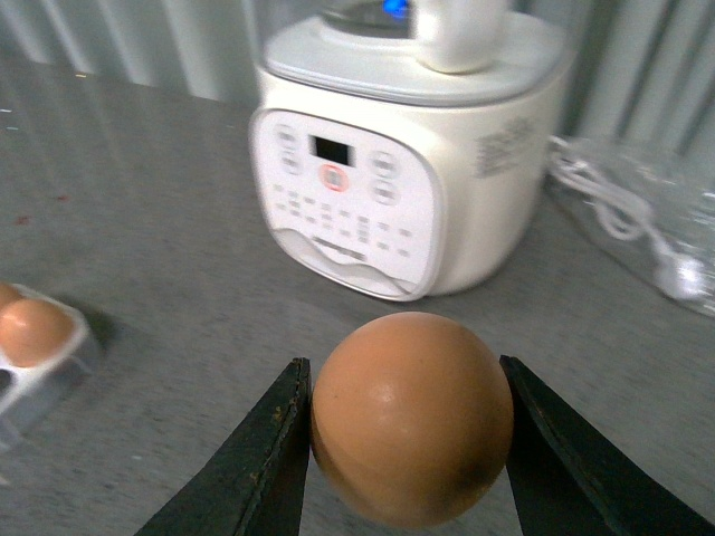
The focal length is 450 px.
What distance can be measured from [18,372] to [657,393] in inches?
16.40

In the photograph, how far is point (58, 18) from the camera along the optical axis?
2.493ft

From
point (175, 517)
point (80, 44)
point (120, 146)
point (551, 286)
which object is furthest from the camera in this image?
point (80, 44)

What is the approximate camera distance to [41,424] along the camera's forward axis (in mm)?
291

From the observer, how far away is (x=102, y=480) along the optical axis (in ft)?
0.859

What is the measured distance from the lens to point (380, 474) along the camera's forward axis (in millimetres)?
76

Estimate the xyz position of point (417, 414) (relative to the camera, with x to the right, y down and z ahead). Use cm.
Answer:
(1.0, 2.4, 7.6)

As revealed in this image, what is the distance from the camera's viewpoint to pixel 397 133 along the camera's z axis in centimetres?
24.3

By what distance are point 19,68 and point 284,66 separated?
88.8 centimetres

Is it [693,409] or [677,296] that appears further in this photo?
[677,296]

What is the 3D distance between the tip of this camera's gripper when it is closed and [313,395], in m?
0.020

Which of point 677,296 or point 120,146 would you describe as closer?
point 677,296

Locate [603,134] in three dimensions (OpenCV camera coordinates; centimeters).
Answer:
(24.2, -13.7, 43.5)

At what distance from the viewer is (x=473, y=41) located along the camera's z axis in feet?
0.759

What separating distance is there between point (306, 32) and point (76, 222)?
1.049ft

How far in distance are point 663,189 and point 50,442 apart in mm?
505

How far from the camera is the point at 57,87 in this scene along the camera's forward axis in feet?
2.530

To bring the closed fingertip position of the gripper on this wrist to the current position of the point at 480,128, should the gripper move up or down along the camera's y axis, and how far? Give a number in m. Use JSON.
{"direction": "up", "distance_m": 0.102}

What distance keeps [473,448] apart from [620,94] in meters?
0.455

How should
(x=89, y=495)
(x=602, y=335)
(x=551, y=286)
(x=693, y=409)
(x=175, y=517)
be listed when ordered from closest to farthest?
(x=175, y=517)
(x=89, y=495)
(x=693, y=409)
(x=602, y=335)
(x=551, y=286)

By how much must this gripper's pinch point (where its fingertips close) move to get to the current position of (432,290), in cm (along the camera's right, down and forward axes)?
(4.6, -1.0, 22.0)

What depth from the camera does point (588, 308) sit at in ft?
1.142

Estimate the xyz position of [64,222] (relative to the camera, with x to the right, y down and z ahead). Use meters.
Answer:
(-0.308, -0.053, 0.462)

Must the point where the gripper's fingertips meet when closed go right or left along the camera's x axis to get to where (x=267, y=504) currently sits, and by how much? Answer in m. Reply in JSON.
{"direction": "left", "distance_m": 0.022}

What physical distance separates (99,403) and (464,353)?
30.2cm

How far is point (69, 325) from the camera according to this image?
30.0 centimetres

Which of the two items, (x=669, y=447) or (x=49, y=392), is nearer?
(x=669, y=447)
